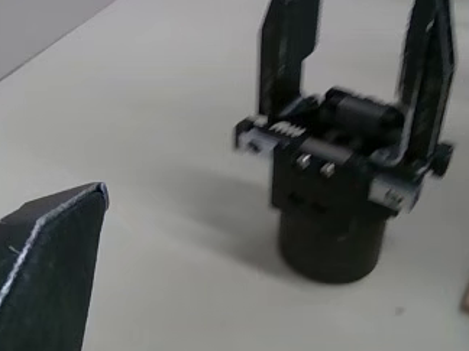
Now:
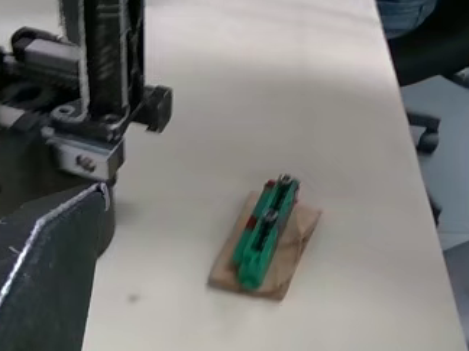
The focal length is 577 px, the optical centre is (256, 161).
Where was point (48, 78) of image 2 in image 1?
[355, 128]
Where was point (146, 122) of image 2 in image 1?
[434, 168]
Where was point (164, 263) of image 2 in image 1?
[424, 286]
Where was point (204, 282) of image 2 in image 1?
[457, 307]
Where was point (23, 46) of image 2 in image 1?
[336, 102]
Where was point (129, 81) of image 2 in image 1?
[435, 137]
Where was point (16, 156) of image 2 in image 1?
[343, 186]
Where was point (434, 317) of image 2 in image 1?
out of view
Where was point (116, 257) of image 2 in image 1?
[384, 276]
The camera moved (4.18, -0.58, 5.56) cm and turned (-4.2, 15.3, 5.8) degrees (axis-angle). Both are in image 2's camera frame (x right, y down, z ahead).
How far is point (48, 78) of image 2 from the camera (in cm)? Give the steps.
In image 1: (355, 128)
Lens distortion: small
Corrected for the turn = (355, 128) rotated by (4.2, -15.3, -5.8) degrees = (194, 84)
Disparity in x = 194 - 48 = 146 px
Pixels from centre = 194 - 256 = -62 px
Depth = (focal length * move right - pixels from centre * move ahead) / disparity = (577 * 4.18 - (-62) * 5.56) / 146 = (2411.86 - (-344.72)) / 146 = 2756.58 / 146 = 18.9 cm
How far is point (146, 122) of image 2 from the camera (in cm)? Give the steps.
In image 1: (434, 168)
Lens distortion: small
Corrected for the turn = (434, 168) rotated by (4.2, -15.3, -5.8) degrees = (273, 116)
Disparity in x = 273 - 146 = 127 px
Pixels from centre = 273 - 256 = 17 px
Depth = (focal length * move right - pixels from centre * move ahead) / disparity = (577 * 4.18 - 17 * 5.56) / 127 = (2411.86 - 94.52) / 127 = 2317.34 / 127 = 18.2 cm
